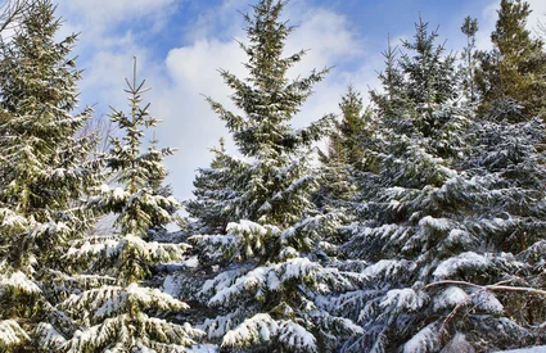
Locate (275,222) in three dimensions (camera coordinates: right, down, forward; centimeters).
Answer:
(5, 125, 1086)

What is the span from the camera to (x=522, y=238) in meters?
13.3

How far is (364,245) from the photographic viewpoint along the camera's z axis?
1343 centimetres

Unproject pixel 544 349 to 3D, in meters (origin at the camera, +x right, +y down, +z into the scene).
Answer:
(2.84, 1.84, 4.49)

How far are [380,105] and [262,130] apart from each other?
7.70 meters

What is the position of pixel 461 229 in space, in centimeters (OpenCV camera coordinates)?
(472, 135, 1067)

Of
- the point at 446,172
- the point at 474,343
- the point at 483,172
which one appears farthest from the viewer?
the point at 483,172

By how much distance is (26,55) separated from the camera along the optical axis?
436 inches

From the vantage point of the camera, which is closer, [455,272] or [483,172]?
[455,272]

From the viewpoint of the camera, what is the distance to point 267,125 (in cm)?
1142

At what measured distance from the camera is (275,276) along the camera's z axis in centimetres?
942

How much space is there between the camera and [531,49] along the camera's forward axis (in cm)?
1725

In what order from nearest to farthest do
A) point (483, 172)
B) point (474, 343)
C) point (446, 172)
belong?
point (474, 343), point (446, 172), point (483, 172)

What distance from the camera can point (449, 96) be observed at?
13738 millimetres

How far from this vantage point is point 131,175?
1016 cm

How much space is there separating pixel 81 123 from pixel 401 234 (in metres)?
9.70

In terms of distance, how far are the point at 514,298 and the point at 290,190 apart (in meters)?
5.50

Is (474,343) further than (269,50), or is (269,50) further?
(269,50)

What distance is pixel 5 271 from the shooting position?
30.3 ft

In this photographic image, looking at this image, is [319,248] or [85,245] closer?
[85,245]

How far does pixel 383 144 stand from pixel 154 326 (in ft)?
28.4

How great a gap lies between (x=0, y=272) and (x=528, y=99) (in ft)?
60.0

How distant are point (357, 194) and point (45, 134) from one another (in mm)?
11013
